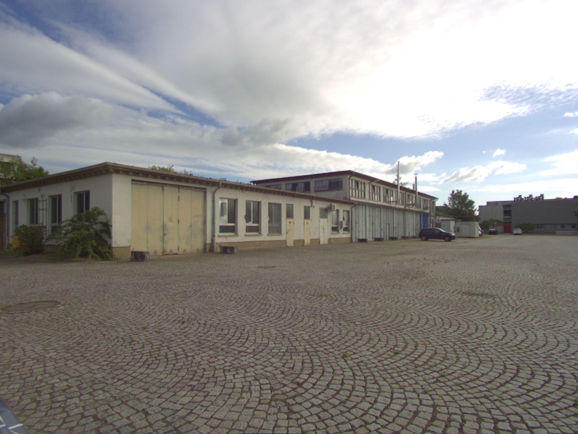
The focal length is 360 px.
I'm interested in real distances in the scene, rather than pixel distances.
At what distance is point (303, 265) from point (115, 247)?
8.54 metres

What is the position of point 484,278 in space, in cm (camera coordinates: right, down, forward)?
(543, 165, 1029)

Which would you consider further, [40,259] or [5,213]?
[5,213]

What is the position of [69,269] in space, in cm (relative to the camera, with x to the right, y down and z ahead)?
(-794, 184, 1270)

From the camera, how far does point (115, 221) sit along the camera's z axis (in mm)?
16072

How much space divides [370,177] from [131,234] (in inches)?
1212

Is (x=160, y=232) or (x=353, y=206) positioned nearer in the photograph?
(x=160, y=232)

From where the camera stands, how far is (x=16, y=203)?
891 inches

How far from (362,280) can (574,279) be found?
588 centimetres

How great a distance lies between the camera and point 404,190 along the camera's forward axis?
54.0 metres

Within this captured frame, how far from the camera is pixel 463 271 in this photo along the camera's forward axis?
1219 centimetres

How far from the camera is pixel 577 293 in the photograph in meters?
7.93

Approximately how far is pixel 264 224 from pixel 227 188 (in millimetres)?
4390

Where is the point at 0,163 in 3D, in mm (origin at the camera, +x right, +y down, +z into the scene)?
(-56346, -10189, 67739)

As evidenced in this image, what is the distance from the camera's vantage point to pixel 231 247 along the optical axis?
65.1 ft

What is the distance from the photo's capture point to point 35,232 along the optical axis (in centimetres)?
1767

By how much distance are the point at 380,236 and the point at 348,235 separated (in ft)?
35.9

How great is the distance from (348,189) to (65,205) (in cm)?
2680

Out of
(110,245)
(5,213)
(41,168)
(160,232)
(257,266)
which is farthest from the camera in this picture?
(41,168)

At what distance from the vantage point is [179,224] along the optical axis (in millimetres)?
19251

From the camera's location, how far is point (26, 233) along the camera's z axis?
17.5 m

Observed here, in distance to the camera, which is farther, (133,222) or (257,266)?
(133,222)

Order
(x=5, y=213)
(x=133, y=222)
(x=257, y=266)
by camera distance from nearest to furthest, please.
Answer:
(x=257, y=266), (x=133, y=222), (x=5, y=213)
